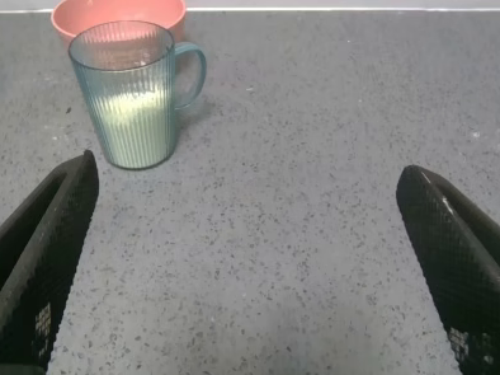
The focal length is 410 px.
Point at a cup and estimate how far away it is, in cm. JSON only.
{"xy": [123, 52], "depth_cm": 37.0}
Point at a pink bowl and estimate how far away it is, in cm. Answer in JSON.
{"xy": [112, 3], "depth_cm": 51.5}
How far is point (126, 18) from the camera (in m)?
0.526
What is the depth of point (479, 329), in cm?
8.3
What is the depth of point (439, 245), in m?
0.099
